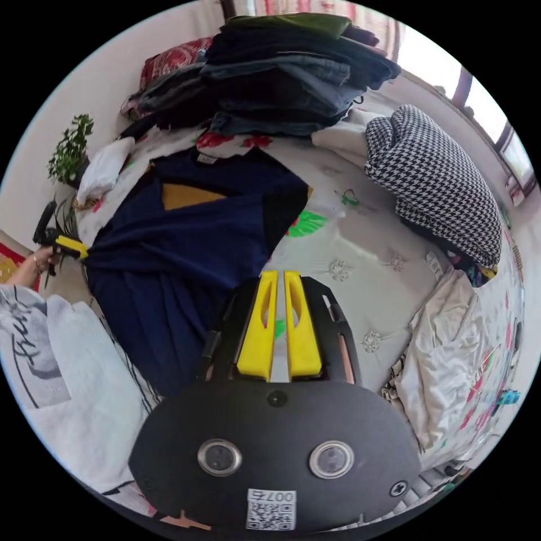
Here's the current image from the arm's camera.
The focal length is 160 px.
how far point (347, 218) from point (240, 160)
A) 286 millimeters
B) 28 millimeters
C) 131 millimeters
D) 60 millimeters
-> A
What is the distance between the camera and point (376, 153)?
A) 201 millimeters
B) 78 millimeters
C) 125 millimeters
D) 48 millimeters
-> A
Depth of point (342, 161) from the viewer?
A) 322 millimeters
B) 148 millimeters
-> A
